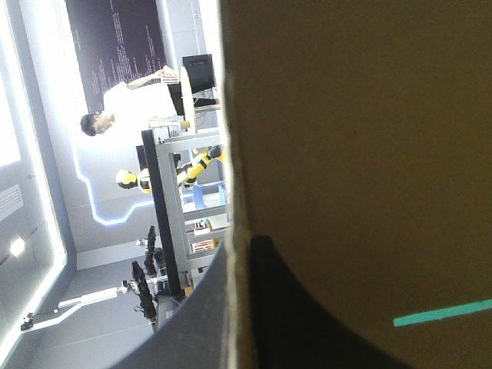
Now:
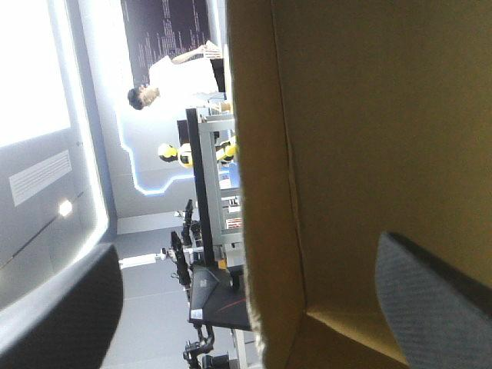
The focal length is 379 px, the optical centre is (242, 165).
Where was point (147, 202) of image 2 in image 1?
[107, 233]
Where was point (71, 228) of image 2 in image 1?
[24, 268]
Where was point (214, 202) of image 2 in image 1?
[177, 227]
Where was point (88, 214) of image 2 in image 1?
[44, 251]
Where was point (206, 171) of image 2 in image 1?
[167, 195]
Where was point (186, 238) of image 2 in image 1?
[150, 267]
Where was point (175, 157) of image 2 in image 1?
[135, 183]
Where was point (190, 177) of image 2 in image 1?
[151, 203]
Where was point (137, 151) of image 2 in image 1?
[95, 181]
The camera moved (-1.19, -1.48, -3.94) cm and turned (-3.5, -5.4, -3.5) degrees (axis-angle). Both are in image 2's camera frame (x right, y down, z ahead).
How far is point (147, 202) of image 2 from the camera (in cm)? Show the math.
Same point in image 1: (107, 233)
Lens distortion: small
Corrected for the turn = (107, 233) rotated by (3.5, 5.4, 3.5) degrees = (144, 201)
Shift in x = 144 - 147 = -3 px, too small to triangulate
Depth by eye ≈ 472.9 cm
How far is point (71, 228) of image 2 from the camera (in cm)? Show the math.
Same point in image 1: (24, 268)
Lens distortion: small
Corrected for the turn = (24, 268) rotated by (3.5, 5.4, 3.5) degrees = (67, 228)
Shift in x = 67 - 71 = -4 px, too small to triangulate
Depth by eye ≈ 389.1 cm
